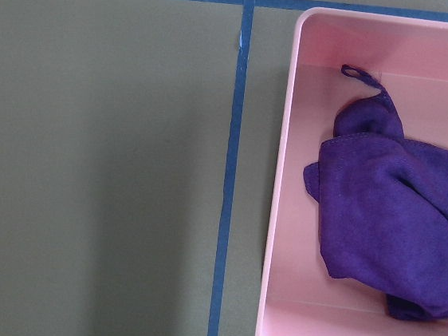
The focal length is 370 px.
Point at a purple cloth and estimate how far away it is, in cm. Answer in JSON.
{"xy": [401, 199], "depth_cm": 31.2}
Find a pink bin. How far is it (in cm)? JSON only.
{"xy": [428, 62], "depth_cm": 31.1}
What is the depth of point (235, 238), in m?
0.35
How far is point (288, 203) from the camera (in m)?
0.35
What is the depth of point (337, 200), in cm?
33.1
